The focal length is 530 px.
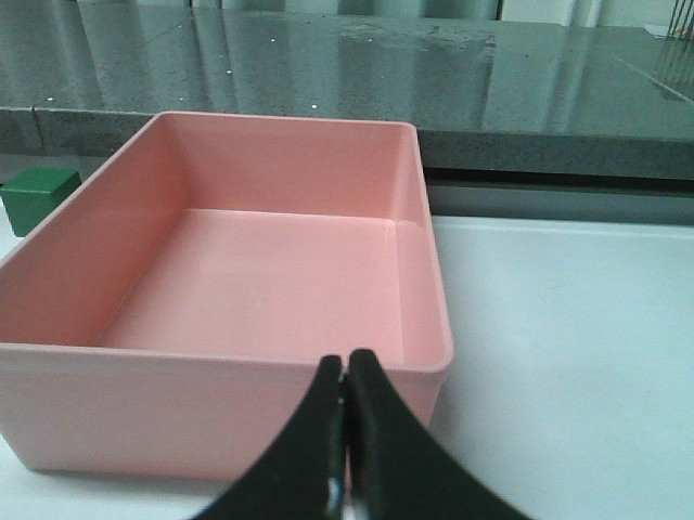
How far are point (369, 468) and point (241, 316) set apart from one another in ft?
1.106

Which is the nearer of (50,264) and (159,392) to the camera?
(159,392)

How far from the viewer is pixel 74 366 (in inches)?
9.59

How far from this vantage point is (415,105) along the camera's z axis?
1.830ft

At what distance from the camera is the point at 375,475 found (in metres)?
0.071

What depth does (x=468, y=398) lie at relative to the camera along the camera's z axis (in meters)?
0.346

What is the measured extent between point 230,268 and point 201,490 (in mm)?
207

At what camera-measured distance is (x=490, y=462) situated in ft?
1.001

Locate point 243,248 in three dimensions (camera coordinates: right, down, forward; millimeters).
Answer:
(-98, 0, 483)

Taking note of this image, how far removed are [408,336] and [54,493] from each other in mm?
222

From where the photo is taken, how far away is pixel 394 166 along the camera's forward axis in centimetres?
50.2

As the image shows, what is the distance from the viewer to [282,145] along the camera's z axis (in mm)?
497

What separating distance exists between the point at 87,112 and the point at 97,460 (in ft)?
1.176

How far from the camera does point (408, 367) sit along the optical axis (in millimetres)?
231

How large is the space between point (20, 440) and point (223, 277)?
19.2 centimetres

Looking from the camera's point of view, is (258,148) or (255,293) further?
(258,148)

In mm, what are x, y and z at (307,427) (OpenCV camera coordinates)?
(-7, 28, 83)

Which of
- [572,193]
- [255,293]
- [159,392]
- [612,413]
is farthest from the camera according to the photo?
[572,193]

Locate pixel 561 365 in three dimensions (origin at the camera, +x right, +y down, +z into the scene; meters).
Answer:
(0.147, 0.082, 0.373)

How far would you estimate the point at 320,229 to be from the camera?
20.27 inches

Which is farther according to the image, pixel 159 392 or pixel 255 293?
pixel 255 293

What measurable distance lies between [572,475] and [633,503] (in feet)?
0.105

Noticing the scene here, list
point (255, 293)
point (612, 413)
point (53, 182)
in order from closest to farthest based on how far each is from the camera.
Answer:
point (612, 413), point (255, 293), point (53, 182)
